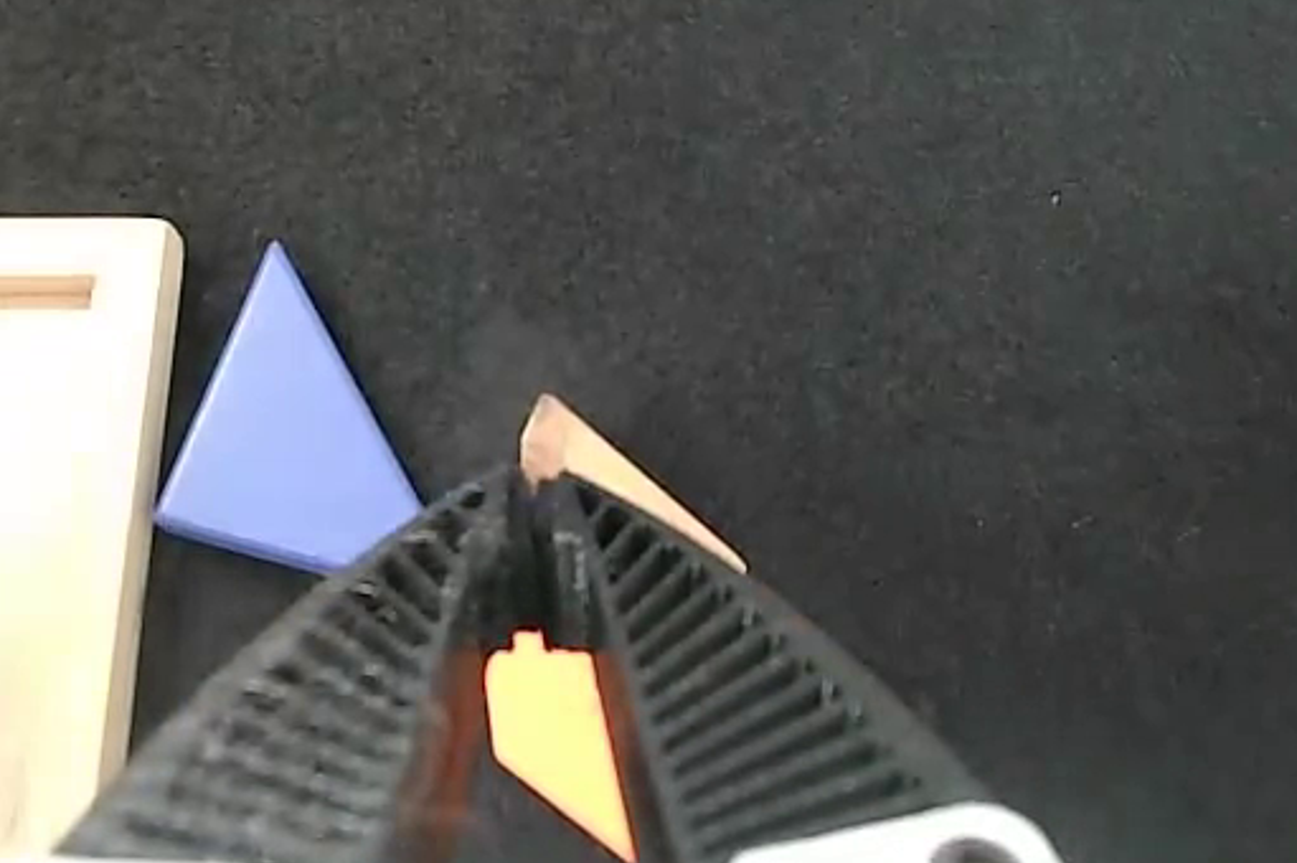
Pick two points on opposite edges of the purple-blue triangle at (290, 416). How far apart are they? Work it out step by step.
Physical size ~ 3.1 cm
Edges: (211, 382), (398, 462)
Size in the image = sqrt((398 - 211)**2 + (462 - 382)**2) = 203 px
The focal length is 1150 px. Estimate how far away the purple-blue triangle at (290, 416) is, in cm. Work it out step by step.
Distance = focal length * physical size / size in the image = 1150 * 3.1 / 203 = 17.6 cm
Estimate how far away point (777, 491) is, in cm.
18.2
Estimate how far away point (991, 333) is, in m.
0.194
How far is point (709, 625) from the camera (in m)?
0.105
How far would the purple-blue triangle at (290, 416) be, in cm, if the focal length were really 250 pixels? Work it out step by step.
Distance = focal length * physical size / size in the image = 250 * 3.1 / 203 = 3.8 cm
